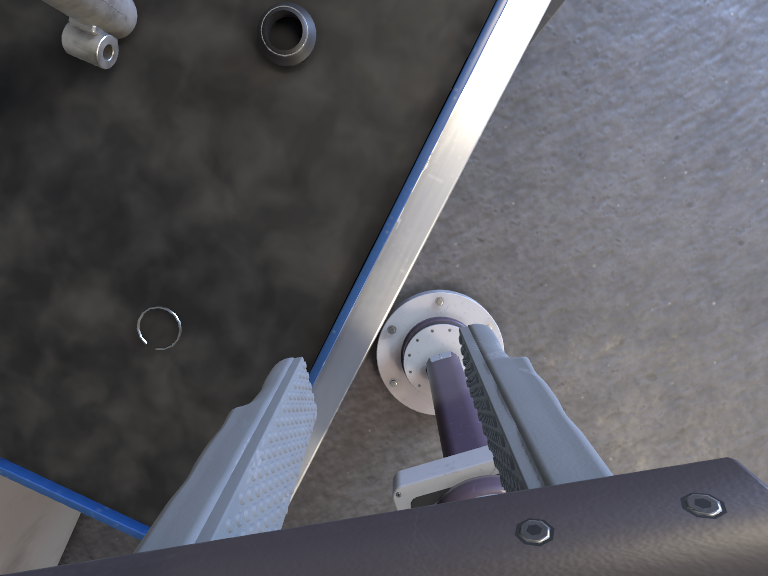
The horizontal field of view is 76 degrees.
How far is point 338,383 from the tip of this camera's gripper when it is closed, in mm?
320

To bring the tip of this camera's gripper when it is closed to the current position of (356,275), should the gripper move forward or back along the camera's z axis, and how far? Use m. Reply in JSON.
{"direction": "forward", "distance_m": 0.260}

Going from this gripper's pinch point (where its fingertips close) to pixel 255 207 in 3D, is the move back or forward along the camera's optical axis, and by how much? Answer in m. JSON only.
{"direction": "forward", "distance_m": 0.253}

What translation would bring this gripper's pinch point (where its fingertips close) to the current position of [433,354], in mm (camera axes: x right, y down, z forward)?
(132, 148, 1146)

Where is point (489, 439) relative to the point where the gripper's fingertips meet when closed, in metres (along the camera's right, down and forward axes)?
(0.029, 0.012, -0.043)

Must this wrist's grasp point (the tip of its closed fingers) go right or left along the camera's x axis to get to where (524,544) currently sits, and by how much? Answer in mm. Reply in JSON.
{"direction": "right", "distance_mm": 16}

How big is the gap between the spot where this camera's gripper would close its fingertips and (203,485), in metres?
0.086

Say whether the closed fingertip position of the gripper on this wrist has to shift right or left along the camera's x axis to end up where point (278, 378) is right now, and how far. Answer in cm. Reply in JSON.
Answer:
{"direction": "left", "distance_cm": 3.6}

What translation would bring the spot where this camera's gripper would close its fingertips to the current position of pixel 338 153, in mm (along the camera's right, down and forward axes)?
(-40, -147, 244)

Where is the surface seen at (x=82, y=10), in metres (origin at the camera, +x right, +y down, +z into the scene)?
(-0.217, -0.200, 0.357)

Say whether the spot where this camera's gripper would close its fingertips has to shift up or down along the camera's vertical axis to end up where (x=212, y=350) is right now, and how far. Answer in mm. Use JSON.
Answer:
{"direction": "down", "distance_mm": 27}

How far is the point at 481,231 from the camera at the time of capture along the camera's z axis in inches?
54.51

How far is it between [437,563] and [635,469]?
1684 mm

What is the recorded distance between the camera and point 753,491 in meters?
0.061

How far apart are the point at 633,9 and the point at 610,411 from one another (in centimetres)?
110.0

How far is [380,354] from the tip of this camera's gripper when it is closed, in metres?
1.227

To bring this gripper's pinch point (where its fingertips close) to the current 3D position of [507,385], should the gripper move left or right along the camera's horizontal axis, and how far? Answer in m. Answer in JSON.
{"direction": "right", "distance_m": 0.030}

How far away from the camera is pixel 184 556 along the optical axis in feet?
0.232

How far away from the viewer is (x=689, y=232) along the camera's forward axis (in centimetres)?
137.0

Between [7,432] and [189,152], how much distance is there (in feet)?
1.065
